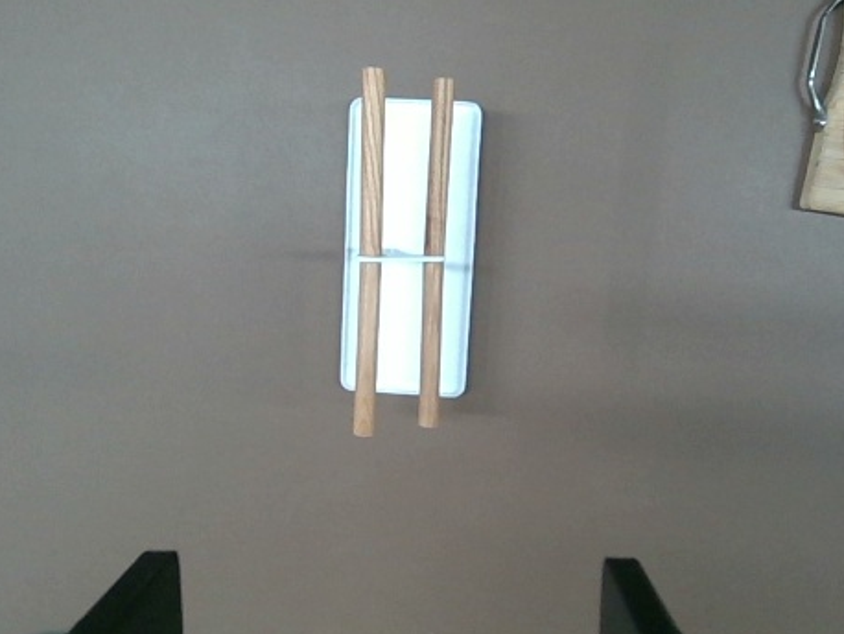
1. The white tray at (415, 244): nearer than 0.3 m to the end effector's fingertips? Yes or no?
no
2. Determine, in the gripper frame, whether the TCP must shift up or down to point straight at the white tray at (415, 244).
up
